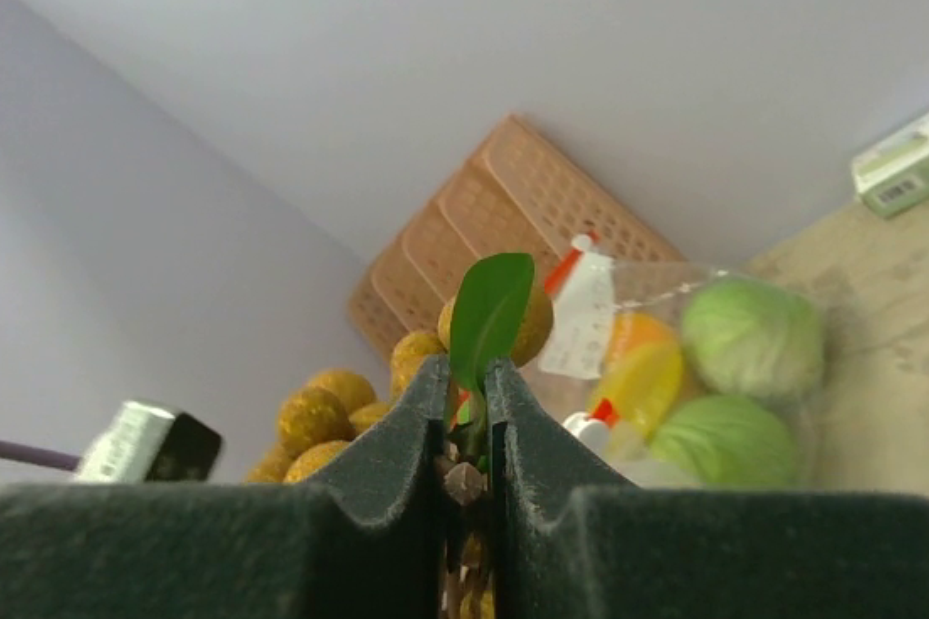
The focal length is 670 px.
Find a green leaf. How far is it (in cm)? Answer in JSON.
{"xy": [494, 289], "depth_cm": 15.6}
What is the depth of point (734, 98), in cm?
56.4
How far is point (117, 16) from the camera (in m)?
0.740
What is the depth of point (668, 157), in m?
0.624
